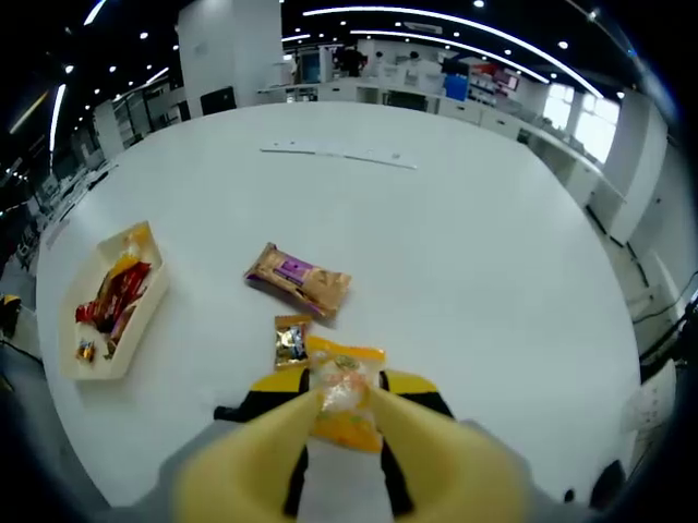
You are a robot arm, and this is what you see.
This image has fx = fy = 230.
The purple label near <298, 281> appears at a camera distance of 16 cm.
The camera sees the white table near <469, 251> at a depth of 21 cm.
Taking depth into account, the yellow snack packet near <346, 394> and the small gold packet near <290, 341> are 5 cm apart.
